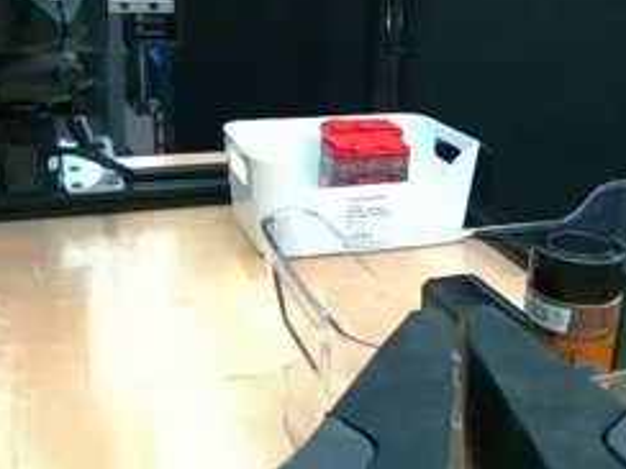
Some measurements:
Operator: What's the distance from my viewpoint to the surface at [560, 73]? Give it in metres.
Robot: Approx. 1.53 meters
Operator: distance camera the surface at [568, 144]
Give it in metres.
Robot: Approx. 1.58 meters
Operator: How far does the surface at [88, 319] lie from the point of view of this shot? Give it in metres.
Robot: Approx. 0.56 meters
Operator: How far does the camera sit from the surface at [106, 436]? Give it in metres.
Robot: Approx. 0.43 meters
Operator: So how far away from us is the surface at [245, 311] in this picture? Give it in metres.
Robot: Approx. 0.57 meters
Operator: does the surface at [568, 88] exceed 0.82 meters in distance from the camera
Return a boolean.
Robot: True
Operator: So how far away from us is the surface at [540, 60] in this picture? Give it in metres.
Robot: Approx. 1.51 meters
Operator: For the log: distance between the surface at [560, 73] and the surface at [245, 311]? Give it in metres.
Robot: Approx. 1.15 meters
